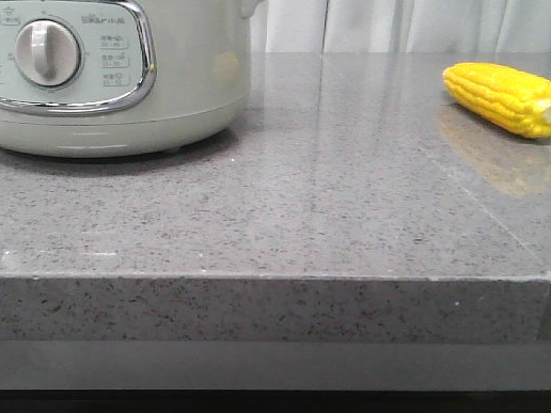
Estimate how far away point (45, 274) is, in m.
0.254
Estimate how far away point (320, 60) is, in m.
0.835
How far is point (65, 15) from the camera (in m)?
0.314
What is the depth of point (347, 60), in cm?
83.7
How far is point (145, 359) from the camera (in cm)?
29.5
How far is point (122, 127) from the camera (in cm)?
34.5
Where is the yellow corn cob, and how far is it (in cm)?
(512, 99), 41.8 cm
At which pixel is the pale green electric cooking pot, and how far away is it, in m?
(53, 52), 0.316 m
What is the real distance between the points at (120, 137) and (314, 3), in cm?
56.5
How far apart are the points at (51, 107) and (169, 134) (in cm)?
8.0
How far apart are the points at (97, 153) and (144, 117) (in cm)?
4.1
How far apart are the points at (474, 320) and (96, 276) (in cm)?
18.7
